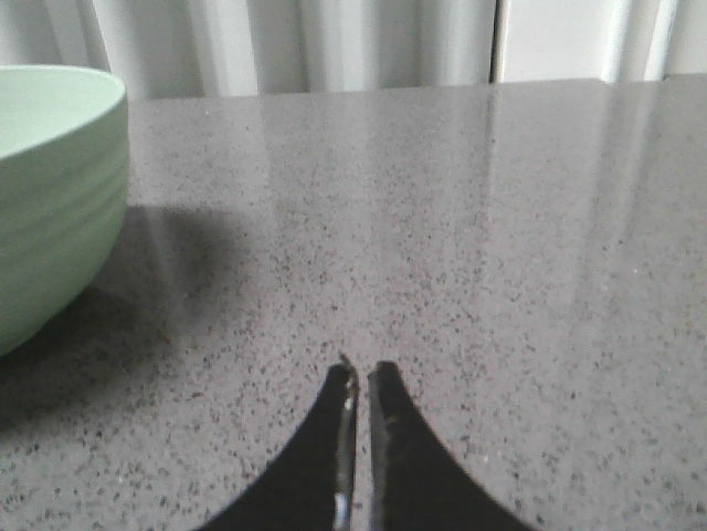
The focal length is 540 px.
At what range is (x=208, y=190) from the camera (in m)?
0.388

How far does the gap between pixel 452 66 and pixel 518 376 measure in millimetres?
491

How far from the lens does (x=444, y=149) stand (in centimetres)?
44.2

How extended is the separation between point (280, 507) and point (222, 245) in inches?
10.33

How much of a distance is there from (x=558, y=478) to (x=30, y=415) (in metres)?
0.189

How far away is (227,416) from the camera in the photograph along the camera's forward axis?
0.201 m

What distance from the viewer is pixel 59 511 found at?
0.556ft

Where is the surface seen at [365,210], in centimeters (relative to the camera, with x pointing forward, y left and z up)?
(34.9, -0.5, 2.8)

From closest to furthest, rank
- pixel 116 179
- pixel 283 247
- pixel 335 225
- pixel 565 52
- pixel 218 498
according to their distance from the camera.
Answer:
pixel 218 498 → pixel 116 179 → pixel 283 247 → pixel 335 225 → pixel 565 52

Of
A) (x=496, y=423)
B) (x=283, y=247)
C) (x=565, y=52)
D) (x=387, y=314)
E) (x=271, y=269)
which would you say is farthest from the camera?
(x=565, y=52)

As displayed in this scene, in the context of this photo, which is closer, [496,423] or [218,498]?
[218,498]

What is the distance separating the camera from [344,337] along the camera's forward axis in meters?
0.237

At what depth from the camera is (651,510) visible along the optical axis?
162mm

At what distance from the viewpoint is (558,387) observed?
0.677 feet

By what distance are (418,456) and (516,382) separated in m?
0.144

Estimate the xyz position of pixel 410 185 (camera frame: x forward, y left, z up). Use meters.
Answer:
(0.382, -0.037, 0.048)

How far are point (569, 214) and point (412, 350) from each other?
0.161 metres

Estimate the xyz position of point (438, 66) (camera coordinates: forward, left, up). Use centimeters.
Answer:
(63.3, -9.3, 21.8)

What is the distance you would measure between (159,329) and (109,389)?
1.52 inches

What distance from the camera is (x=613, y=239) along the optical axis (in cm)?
30.2

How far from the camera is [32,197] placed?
17.9 centimetres

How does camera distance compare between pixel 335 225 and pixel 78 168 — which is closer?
pixel 78 168

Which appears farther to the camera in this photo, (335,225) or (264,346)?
(335,225)
